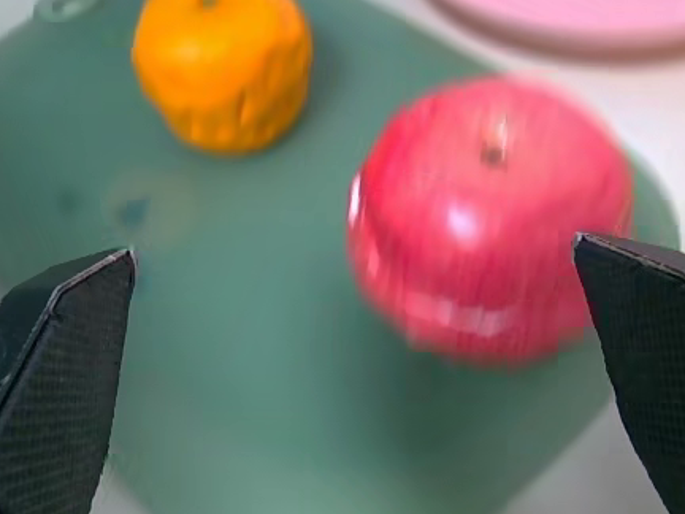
depth check: the surface at 319,484 beyond the surface at 29,292? Answer: yes
I want to know how far the surface at 635,311 is from the camera. Round it. Answer: 9 cm
Where along the depth axis is the surface at 430,100, counting from the camera? Round it. Answer: 17 cm
What's the depth to the surface at 413,227? Round it. Answer: 15 cm
How far is the surface at 76,362 from where the picture was taken? Round it. Answer: 7 cm
Distance of the surface at 108,211 from the lens? Round it. Answer: 25 cm
Find the real distance, not the image one, between the surface at 635,311 and the surface at 319,484. Round it. Answer: 12 cm
